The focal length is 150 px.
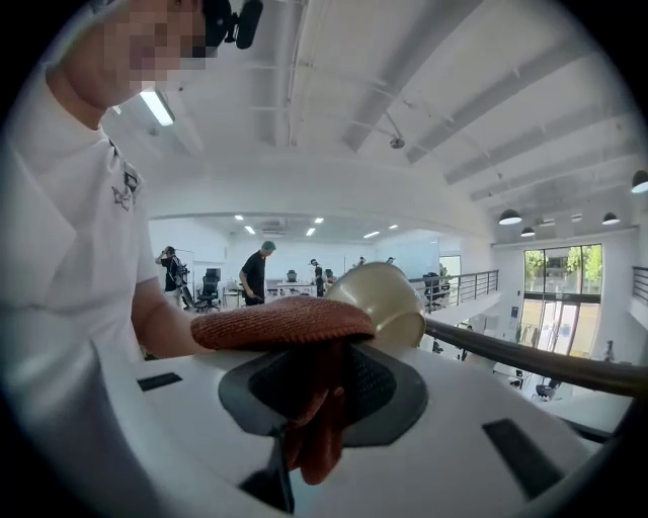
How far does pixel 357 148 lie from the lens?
2.53 meters

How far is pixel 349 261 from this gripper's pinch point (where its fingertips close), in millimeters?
6328

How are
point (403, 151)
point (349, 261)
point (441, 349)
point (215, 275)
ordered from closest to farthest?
point (403, 151) → point (441, 349) → point (215, 275) → point (349, 261)

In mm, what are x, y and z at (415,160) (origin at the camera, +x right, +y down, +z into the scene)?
(2054, -2254, 2824)

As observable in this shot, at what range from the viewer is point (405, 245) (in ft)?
18.19

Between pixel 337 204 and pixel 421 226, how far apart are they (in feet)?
7.30

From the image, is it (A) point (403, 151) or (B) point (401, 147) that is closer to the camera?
(B) point (401, 147)

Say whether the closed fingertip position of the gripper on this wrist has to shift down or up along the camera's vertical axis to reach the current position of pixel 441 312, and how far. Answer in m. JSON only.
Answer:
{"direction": "down", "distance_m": 1.287}

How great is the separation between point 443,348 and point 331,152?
5513 mm

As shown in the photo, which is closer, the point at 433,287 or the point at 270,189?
the point at 270,189

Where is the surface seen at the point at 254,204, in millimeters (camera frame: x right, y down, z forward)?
(-1139, -884, 2276)

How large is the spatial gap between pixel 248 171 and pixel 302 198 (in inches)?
41.64

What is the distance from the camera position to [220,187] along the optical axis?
2.12 metres

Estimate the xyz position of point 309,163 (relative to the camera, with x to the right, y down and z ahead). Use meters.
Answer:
(-0.289, -1.763, 2.532)

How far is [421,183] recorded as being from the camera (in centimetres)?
319.8

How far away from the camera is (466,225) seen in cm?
362.4

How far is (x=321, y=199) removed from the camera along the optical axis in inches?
101.90

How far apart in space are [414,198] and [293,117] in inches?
116.88

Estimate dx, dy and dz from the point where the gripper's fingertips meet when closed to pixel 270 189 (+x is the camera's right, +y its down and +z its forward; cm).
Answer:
(-89.9, -122.0, 224.6)

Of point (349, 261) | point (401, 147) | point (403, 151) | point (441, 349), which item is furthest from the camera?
point (349, 261)

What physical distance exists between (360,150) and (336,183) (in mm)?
937

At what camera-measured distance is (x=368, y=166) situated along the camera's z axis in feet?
9.31

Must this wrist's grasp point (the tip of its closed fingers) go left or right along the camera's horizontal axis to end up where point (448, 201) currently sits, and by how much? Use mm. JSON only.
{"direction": "right", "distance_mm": 3403}

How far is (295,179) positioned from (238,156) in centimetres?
112.6

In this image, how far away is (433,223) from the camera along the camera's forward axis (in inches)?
128.36

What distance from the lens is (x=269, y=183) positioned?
7.701ft

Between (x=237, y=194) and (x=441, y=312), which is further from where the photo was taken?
(x=441, y=312)
